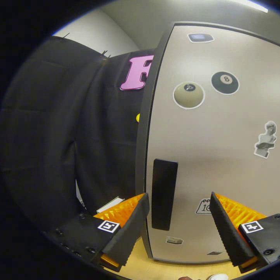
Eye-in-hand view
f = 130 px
How much distance separates the camera from the shoe cabinet door at (234, 156)?
1. 8.7 centimeters 2. 13.1 centimeters
Answer: 2
Check: the point at (154, 162) nearer than 40 centimeters to camera?
1. No 2. Yes
Answer: 2
Please give distance of the black vertical handle at (164, 193) from the shoe cabinet door at (234, 156).
1. 7.8 centimeters 2. 17.6 centimeters 3. 5.2 centimeters 4. 11.7 centimeters
Answer: 4
Which is closer: the black vertical handle at (164, 193), the point at (107, 138)?
1. the black vertical handle at (164, 193) 2. the point at (107, 138)
Answer: 1
